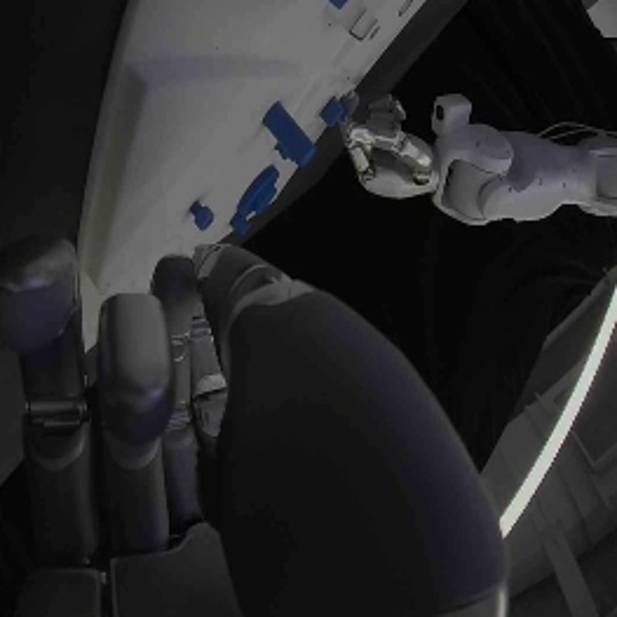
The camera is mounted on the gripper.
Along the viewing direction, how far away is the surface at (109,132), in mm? Depth: 97 millimetres.
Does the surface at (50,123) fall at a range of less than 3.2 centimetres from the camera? No.
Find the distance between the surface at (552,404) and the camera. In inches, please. The surface at (552,404) sits about 94.0 inches away.
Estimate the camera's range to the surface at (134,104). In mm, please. Estimated at 89 millimetres.
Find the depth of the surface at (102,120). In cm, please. Looks like 9.5 centimetres.
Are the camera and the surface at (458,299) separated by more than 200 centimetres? No.
